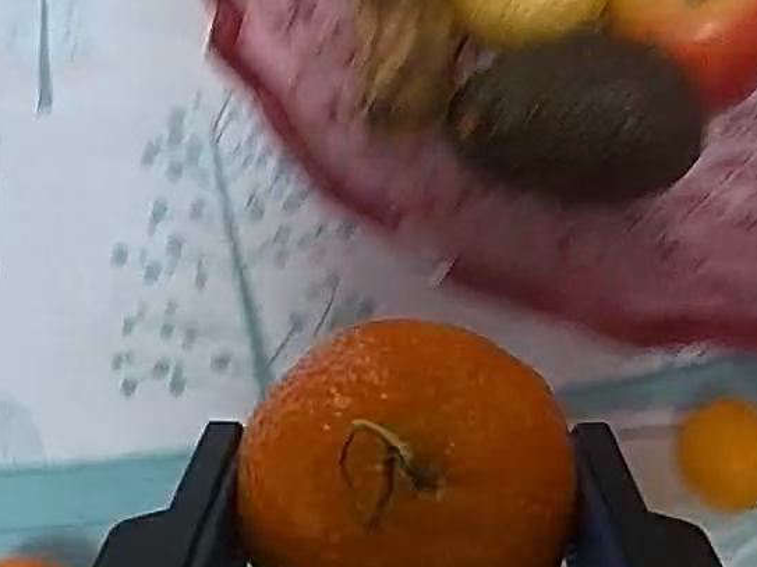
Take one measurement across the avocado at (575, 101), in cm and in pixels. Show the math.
Real size ≈ 5.3 cm
Edge pixels: (575, 34), (575, 202)
Apparent size = 202 - 34 = 168 px
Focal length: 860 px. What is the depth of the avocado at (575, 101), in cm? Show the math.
Depth = focal length * real size / apparent size = 860 * 5.3 / 168 = 27.1 cm
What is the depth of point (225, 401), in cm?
25.0
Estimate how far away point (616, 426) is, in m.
0.256
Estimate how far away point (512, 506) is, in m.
0.096
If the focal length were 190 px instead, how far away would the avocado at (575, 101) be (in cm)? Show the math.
Depth = focal length * real size / apparent size = 190 * 5.3 / 168 = 6.0 cm
